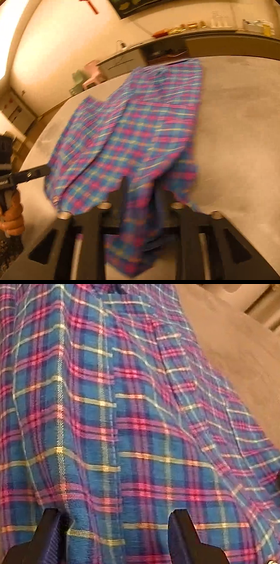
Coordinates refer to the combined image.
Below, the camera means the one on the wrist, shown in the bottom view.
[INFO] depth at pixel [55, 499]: 119 mm
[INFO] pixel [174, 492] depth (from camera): 162 mm
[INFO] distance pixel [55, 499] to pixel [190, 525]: 51 mm
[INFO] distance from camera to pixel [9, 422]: 149 mm
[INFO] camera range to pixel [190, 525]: 110 mm
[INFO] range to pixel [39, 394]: 142 mm
